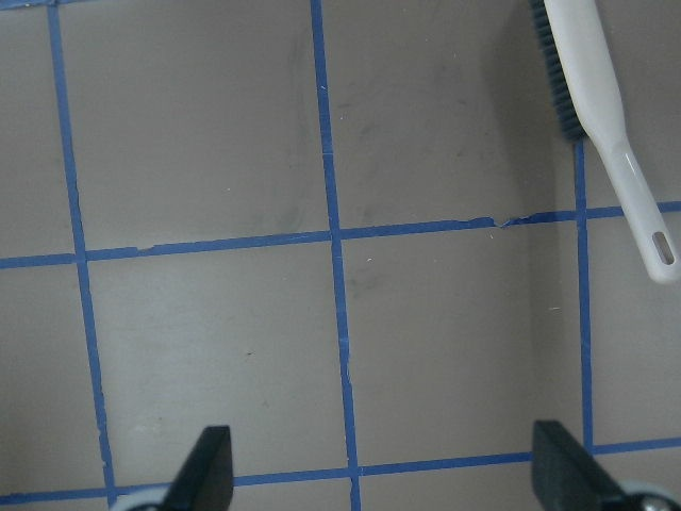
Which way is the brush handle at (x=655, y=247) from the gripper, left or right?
right
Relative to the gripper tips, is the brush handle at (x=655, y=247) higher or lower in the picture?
higher
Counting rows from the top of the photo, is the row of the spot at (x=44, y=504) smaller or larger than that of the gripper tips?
larger
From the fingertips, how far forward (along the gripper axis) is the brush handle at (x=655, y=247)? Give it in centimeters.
24.0
